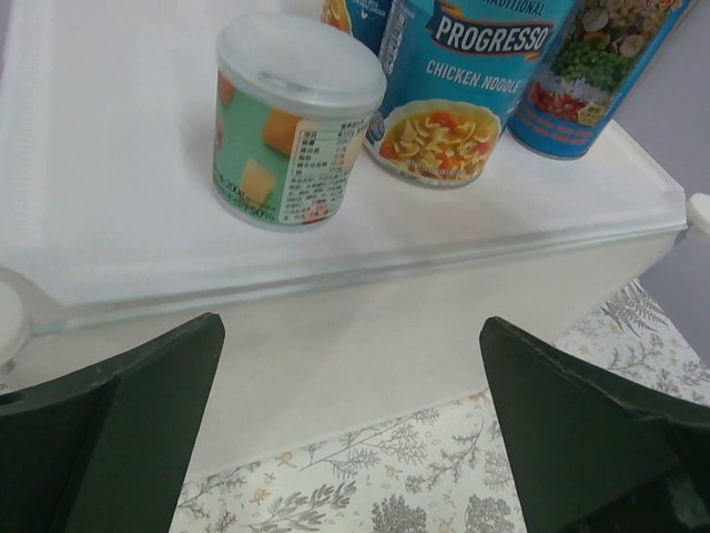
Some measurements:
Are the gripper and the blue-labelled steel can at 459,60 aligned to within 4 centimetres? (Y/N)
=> N
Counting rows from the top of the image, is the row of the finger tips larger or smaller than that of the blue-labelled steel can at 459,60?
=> The row number is larger for the finger tips.
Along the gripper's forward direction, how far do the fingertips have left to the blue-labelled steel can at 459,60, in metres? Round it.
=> That'd be 0.12 metres.
